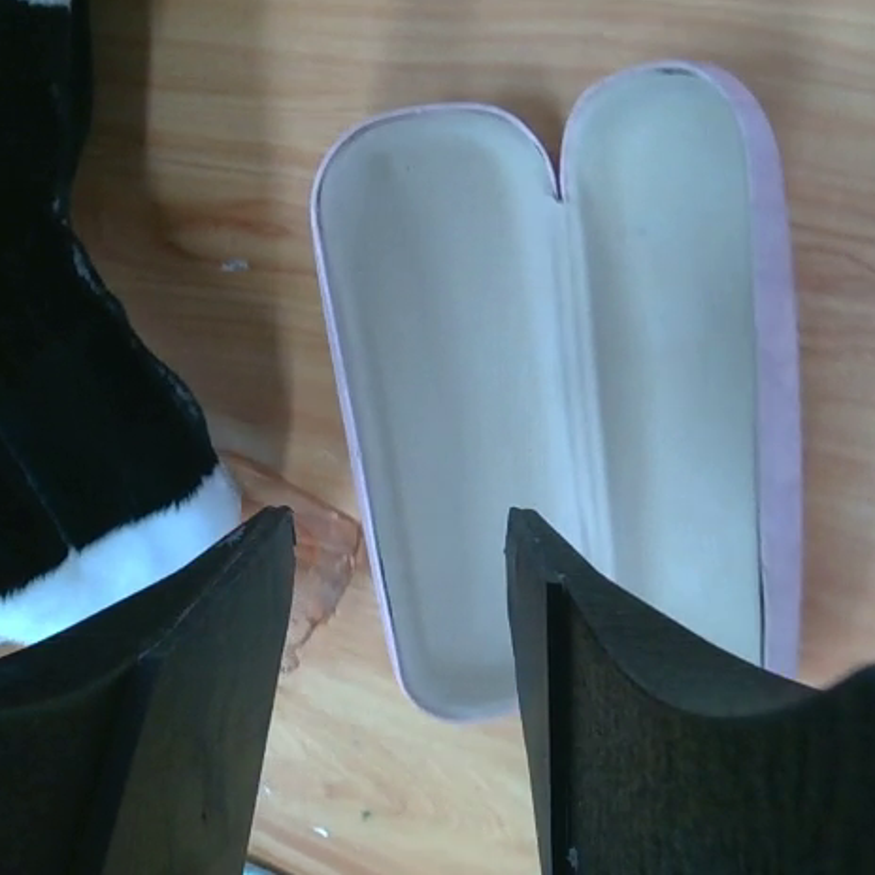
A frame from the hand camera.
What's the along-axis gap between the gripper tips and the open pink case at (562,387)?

0.062m

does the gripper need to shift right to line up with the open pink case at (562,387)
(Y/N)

Y

